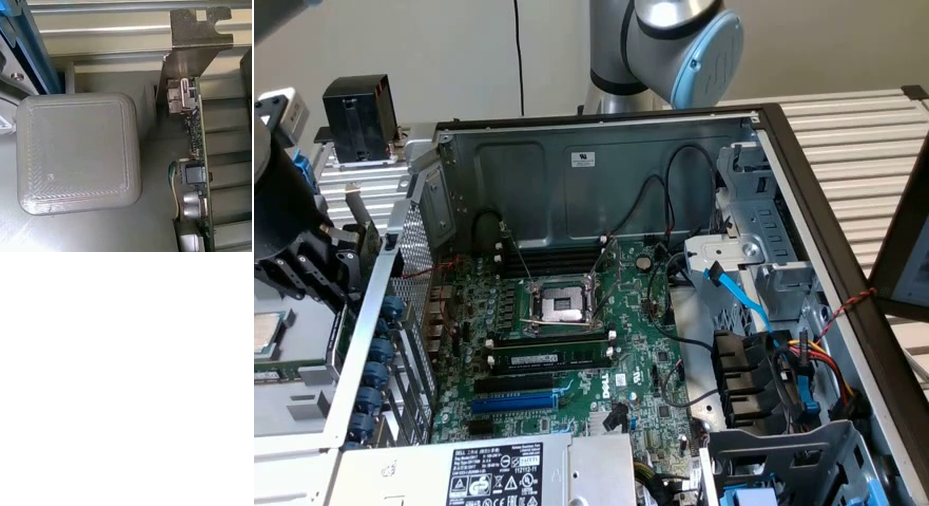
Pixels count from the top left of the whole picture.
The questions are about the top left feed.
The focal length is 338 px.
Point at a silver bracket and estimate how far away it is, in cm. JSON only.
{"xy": [192, 43], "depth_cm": 10.5}
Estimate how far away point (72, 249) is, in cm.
20.4
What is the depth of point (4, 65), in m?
0.119
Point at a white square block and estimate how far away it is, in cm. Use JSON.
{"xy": [78, 154], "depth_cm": 7.9}
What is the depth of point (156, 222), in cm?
21.5
